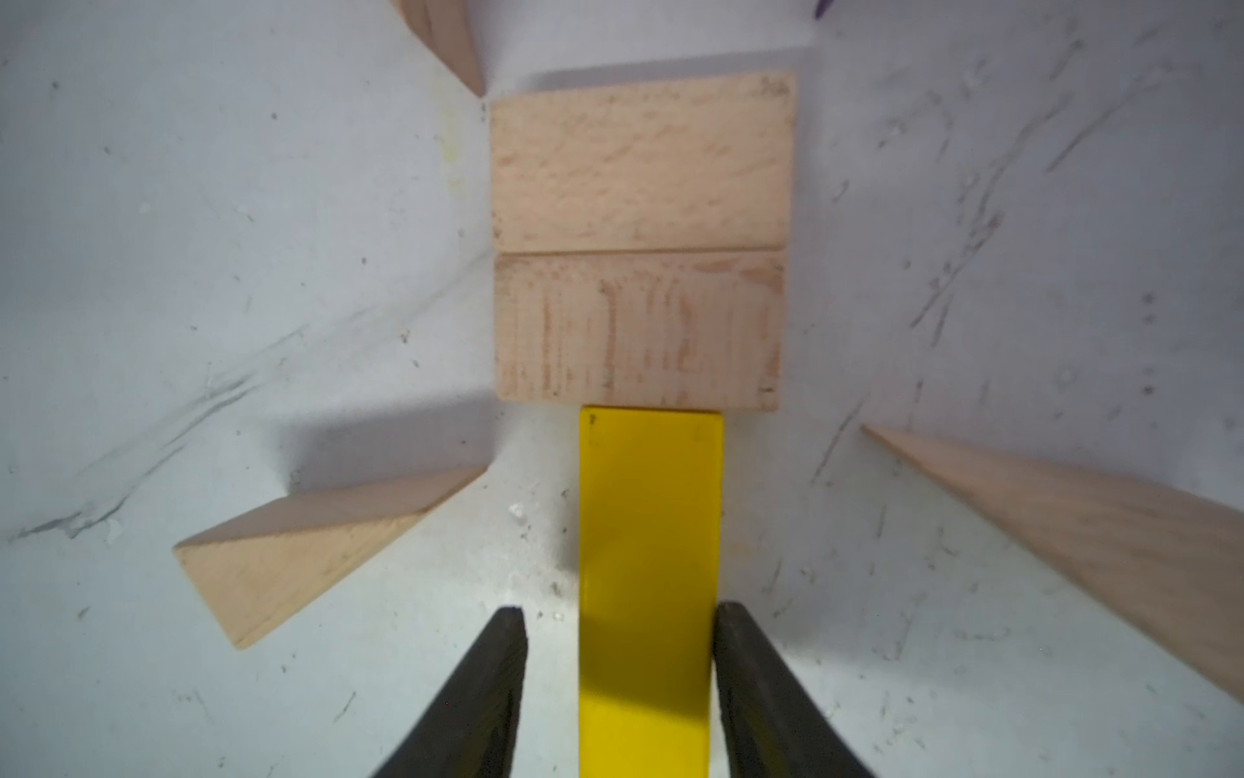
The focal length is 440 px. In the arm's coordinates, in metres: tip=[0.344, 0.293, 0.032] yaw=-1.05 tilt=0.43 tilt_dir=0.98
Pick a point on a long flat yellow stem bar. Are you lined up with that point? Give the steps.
Long flat yellow stem bar: pixel (649, 539)
Spot straight below the gripper: (617, 631)
Error right in the picture ~ 0.007 m
Error up in the picture ~ 0.020 m
Picture right, in the arm's axes = (cos(yaw), sin(yaw)) = (cos(-1.05), sin(-1.05)) = (0.498, -0.867)
Picture up, in the arm's axes = (-sin(yaw), cos(yaw)) = (0.867, 0.498)
Move = error right * picture right + error up * picture up = 0.007 * (0.498, -0.867) + 0.020 * (0.867, 0.498) = (0.021, 0.004) m
New position = tip + move = (0.344, 0.293) + (0.021, 0.004) = (0.365, 0.297) m
Length of the move = sqrt(0.021**2 + 0.004**2) = 0.021 m
Lined up (within 0.02 m)? 0.021 >= 0.02, so no
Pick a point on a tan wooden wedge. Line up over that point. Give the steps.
Tan wooden wedge: pixel (302, 546)
Spot straight below the gripper: (617, 631)
Error right in the picture ~ -0.065 m
Error up in the picture ~ 0.018 m
Picture right, in the arm's axes = (cos(yaw), sin(yaw)) = (cos(-1.05), sin(-1.05)) = (0.498, -0.867)
Picture up, in the arm's axes = (-sin(yaw), cos(yaw)) = (0.867, 0.498)
Move = error right * picture right + error up * picture up = -0.065 * (0.498, -0.867) + 0.018 * (0.867, 0.498) = (-0.017, 0.065) m
New position = tip + move = (0.344, 0.293) + (-0.017, 0.065) = (0.327, 0.358) m
Length of the move = sqrt((-0.017)**2 + 0.065**2) = 0.067 m
Lined up already (within 0.02 m)? 0.067 >= 0.02, so no
